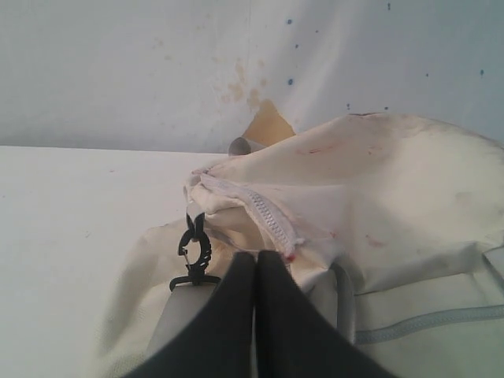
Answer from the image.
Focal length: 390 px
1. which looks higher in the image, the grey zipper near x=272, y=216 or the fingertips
the grey zipper near x=272, y=216
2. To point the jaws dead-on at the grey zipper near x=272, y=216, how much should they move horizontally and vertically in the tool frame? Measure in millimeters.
right by 14 mm, down by 57 mm
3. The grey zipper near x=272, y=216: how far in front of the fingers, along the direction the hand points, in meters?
0.150 m
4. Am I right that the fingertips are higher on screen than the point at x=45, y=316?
yes
